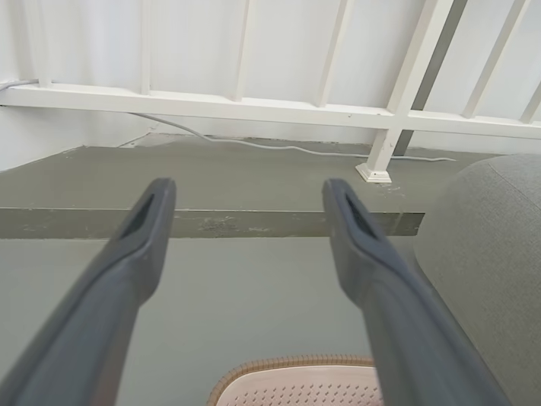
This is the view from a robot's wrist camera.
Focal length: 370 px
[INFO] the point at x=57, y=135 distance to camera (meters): 0.781
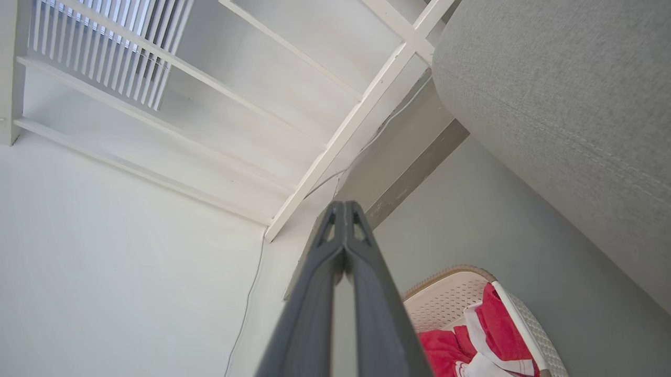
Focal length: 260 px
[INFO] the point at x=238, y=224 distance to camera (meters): 0.972
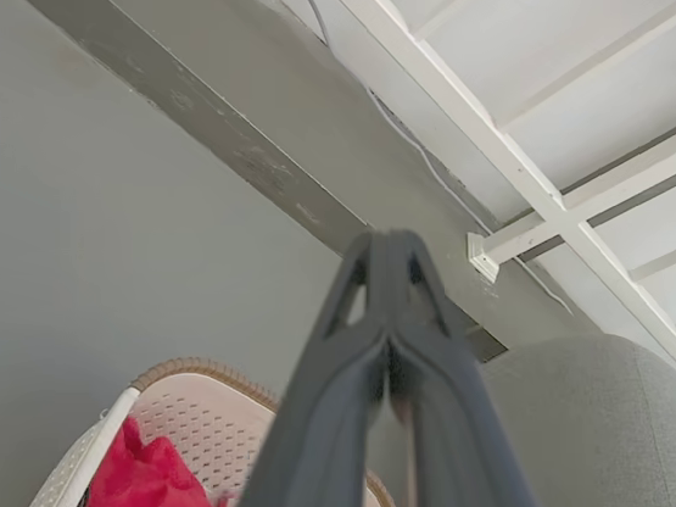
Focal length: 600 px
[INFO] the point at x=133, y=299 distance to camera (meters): 0.593
